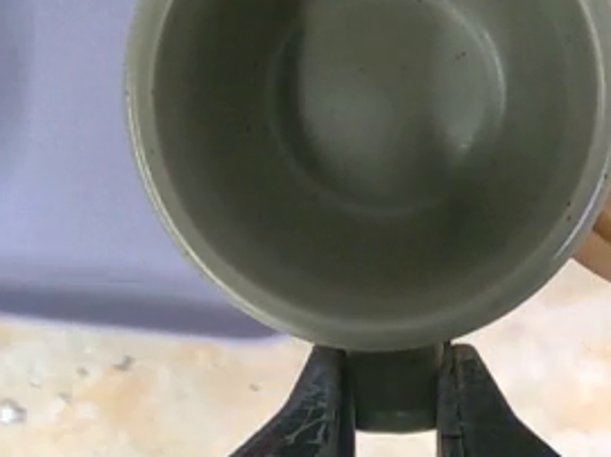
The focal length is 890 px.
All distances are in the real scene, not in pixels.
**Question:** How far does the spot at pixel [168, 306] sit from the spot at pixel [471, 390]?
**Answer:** 172 mm

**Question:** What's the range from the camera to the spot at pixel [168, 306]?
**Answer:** 275 mm

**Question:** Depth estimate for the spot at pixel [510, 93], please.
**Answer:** 133 mm

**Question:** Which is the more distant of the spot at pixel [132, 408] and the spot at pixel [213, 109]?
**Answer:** The spot at pixel [132, 408]

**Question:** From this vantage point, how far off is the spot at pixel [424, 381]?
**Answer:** 122 mm

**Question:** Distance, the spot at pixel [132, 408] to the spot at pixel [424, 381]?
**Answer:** 183 mm

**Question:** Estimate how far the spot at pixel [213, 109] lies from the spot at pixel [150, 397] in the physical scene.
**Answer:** 172 mm

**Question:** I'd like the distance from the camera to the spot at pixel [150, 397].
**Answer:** 285 mm

